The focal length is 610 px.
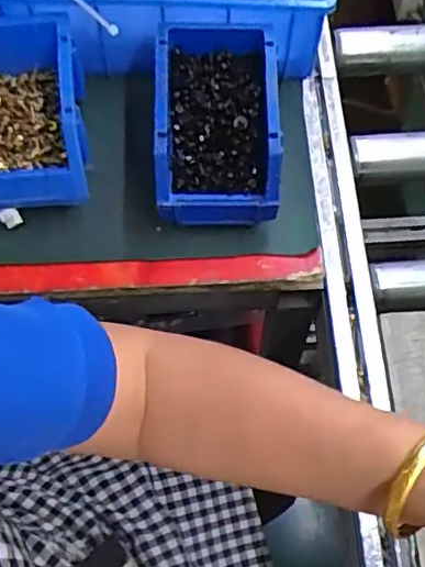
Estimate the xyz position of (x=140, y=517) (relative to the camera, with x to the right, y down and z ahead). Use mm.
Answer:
(-73, 231, 586)

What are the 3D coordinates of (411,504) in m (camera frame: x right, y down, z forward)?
(0.089, 0.098, 0.259)

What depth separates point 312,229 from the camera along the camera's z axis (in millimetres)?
543

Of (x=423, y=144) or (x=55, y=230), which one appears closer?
(x=55, y=230)

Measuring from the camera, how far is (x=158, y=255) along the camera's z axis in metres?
0.542

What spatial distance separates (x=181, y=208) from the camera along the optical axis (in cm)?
52.4

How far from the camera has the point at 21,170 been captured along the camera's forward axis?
530 mm

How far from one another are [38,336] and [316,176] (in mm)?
363

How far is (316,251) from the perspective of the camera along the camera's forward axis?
535 millimetres

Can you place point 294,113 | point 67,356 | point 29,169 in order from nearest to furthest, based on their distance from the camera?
point 67,356
point 29,169
point 294,113

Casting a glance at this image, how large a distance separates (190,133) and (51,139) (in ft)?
0.401

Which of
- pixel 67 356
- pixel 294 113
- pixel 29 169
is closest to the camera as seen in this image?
pixel 67 356

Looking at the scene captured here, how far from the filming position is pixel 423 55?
73.0 cm

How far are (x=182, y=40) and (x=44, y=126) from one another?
143 millimetres

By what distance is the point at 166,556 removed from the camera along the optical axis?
0.556 m

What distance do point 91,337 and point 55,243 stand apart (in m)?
0.237

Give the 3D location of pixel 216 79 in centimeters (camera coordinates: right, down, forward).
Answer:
(0.5, -17.3, 56.6)

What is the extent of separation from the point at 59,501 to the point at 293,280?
11.87 inches

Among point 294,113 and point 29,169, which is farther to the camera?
point 294,113

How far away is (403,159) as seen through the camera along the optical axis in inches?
25.69

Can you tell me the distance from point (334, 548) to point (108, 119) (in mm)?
896

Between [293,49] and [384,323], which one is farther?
[293,49]

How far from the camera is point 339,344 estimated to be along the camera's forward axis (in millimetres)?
536
